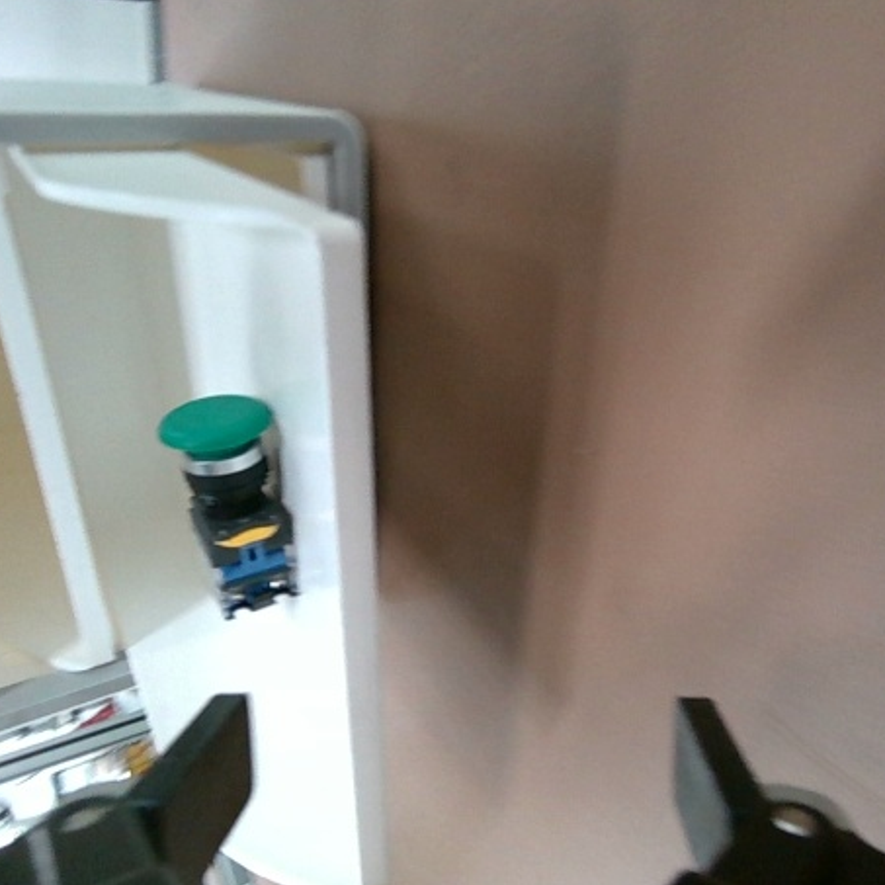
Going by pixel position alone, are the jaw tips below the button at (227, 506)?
Yes.
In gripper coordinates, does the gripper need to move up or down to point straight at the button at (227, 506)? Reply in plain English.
For pointing at the button at (227, 506), the required vertical shift in the end effector's frame is up.
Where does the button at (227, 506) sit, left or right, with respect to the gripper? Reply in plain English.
To line up with the button at (227, 506), the gripper must shift left.
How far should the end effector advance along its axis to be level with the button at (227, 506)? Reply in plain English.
The button at (227, 506) lies ahead of the gripper tips, along the gripper axis, by 13.3 cm.
